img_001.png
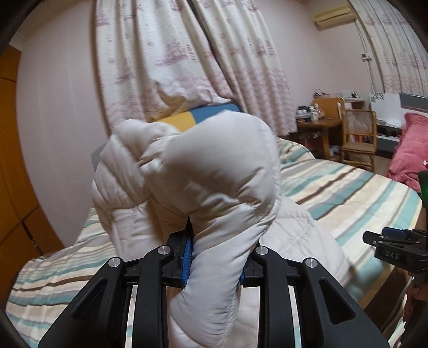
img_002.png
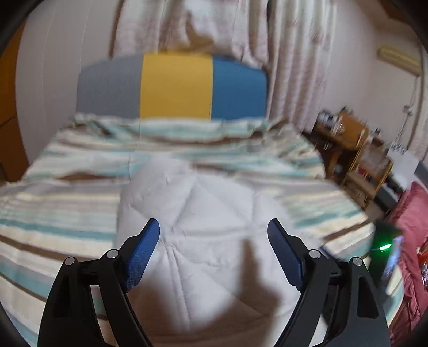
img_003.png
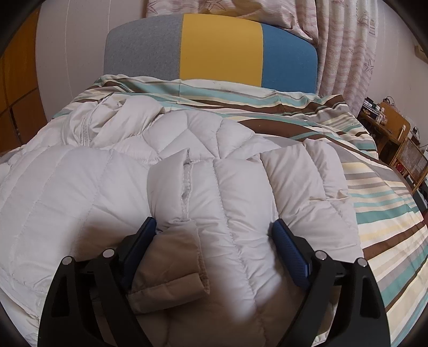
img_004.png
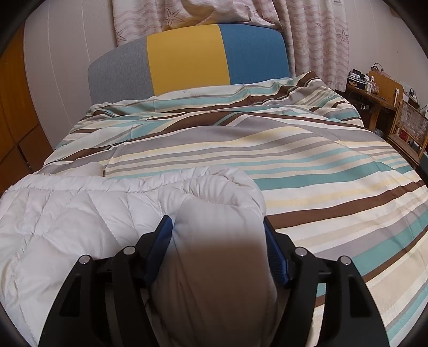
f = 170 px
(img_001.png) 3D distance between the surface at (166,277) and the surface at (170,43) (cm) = 137.5
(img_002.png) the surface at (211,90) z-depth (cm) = 81.1
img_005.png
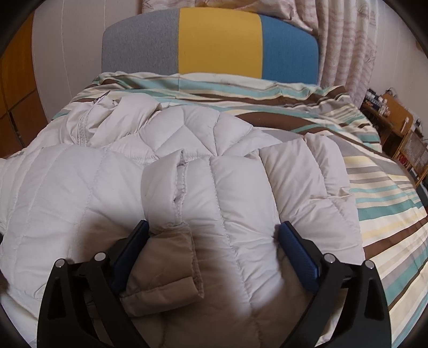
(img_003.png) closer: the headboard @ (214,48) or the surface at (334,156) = surface at (334,156)
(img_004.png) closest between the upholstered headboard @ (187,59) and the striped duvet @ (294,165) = striped duvet
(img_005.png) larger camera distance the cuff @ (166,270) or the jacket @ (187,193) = jacket
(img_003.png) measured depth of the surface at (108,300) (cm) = 3.8
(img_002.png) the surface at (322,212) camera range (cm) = 32.5
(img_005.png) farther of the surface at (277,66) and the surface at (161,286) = surface at (277,66)
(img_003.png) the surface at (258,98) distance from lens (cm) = 65.6
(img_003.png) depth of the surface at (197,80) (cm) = 60.5
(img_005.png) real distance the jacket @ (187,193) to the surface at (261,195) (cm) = 5.1
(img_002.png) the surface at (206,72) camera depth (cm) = 76.2
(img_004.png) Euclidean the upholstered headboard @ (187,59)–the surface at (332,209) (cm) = 82.4
